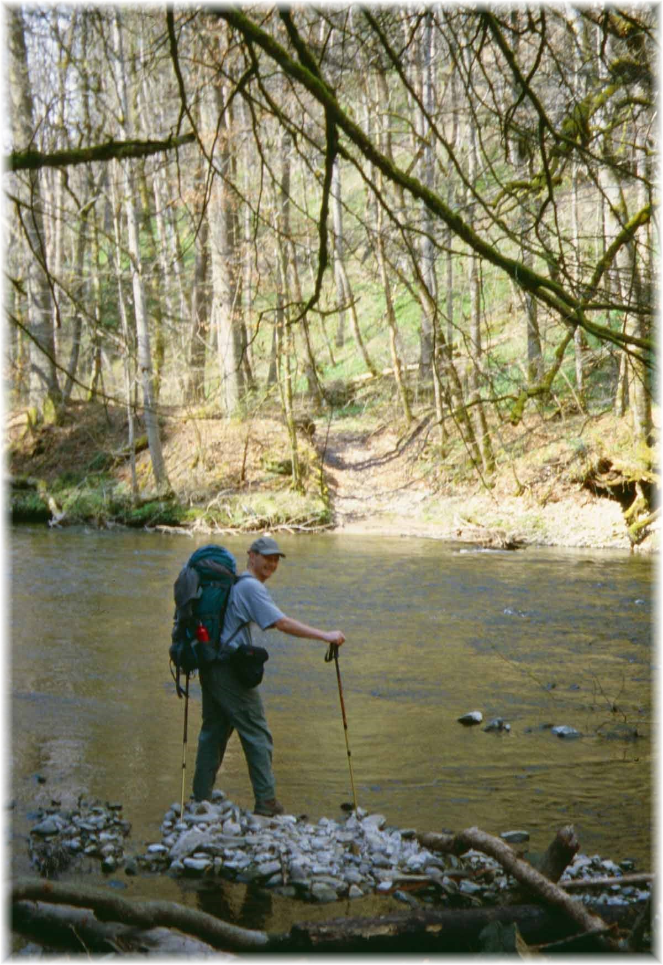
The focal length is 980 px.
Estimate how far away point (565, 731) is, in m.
8.461
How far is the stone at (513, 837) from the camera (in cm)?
611.7
